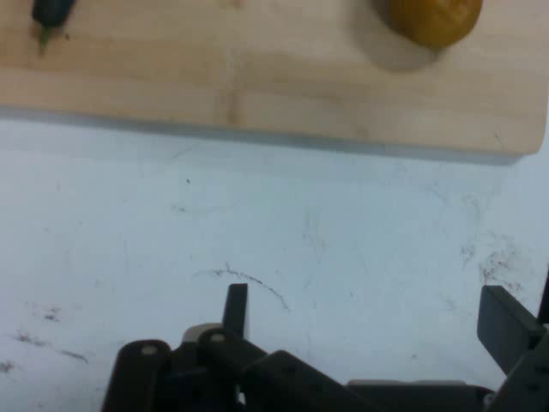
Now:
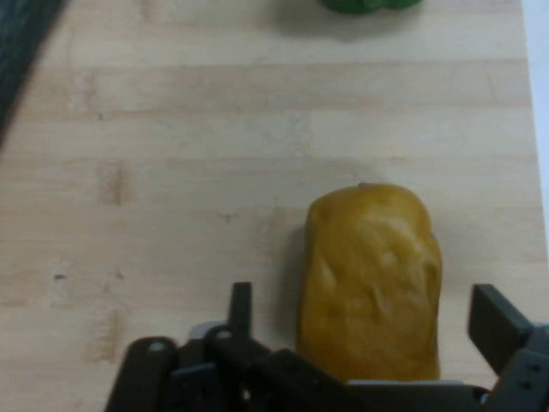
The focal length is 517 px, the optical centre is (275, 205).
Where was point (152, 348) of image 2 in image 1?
on the gripper
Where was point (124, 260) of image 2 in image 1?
out of view
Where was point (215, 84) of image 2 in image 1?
out of view
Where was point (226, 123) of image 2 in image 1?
out of view
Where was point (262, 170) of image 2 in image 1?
out of view
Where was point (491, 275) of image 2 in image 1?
out of view
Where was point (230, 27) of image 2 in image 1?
out of view
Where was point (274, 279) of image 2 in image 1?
out of view
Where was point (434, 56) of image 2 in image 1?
out of view
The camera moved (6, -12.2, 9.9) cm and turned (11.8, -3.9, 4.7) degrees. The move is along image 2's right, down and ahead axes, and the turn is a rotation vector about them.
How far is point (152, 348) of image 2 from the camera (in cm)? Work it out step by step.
Match in image 1: it moves with the camera, so can't triangulate
Depth by eye ≈ 12.4 cm
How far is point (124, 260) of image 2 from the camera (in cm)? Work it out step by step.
Match in image 1: out of view, so can't triangulate
Depth by eye ≈ 23.9 cm
